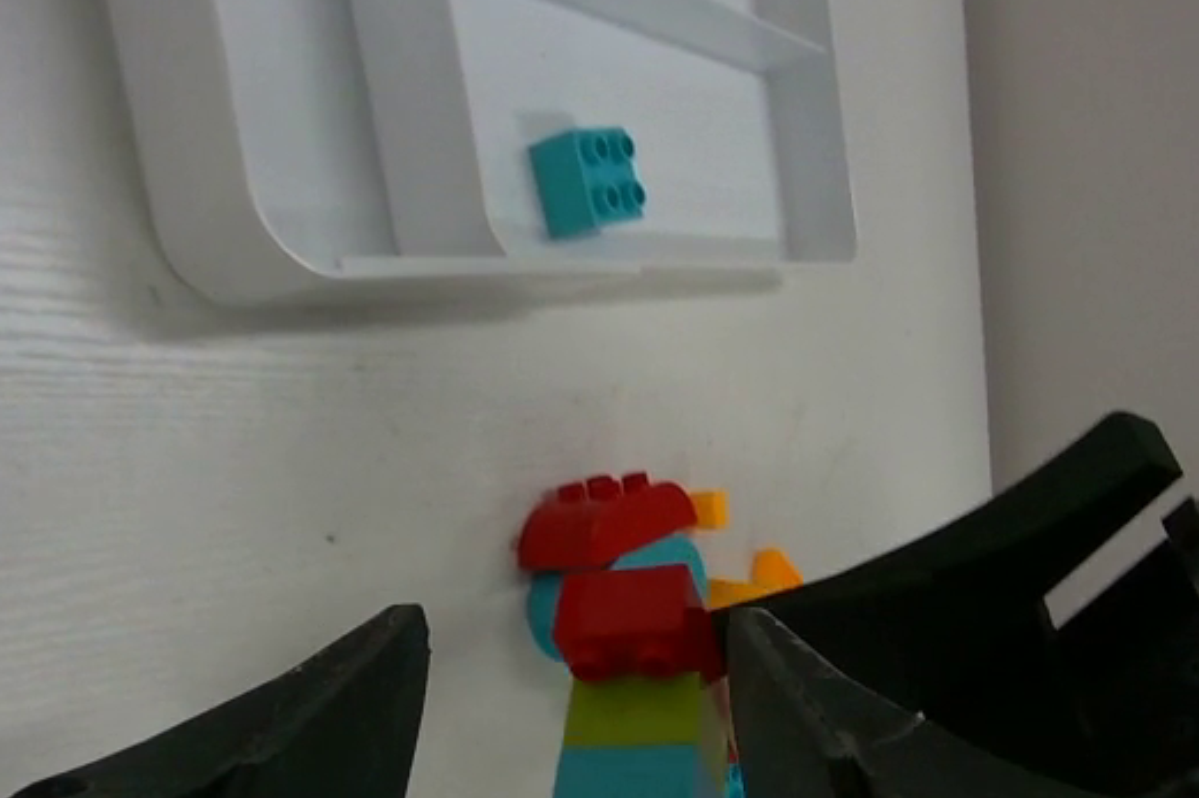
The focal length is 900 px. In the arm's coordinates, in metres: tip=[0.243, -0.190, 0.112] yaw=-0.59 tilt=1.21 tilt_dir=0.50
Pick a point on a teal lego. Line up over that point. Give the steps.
Teal lego: at (590, 192)
Spot straight below the gripper: (240, 623)
Gap right in the image ≈ 0.103 m
Gap up in the image ≈ 0.140 m
Image right, in the arm's axes = (cos(yaw), sin(yaw)) = (cos(-0.59), sin(-0.59)) = (0.831, -0.556)
Image up, in the arm's axes = (-sin(yaw), cos(yaw)) = (0.556, 0.831)
Move = gap right * image right + gap up * image up = 0.103 * (0.831, -0.556) + 0.140 * (0.556, 0.831) = (0.163, 0.059) m
Goal = tip + move = (0.243, -0.190) + (0.163, 0.059) = (0.406, -0.131) m
Length of the move = sqrt(0.163^2 + 0.059^2) = 0.173 m
Lined up before the move (within 0.02 m)? 0.173 >= 0.02, so no
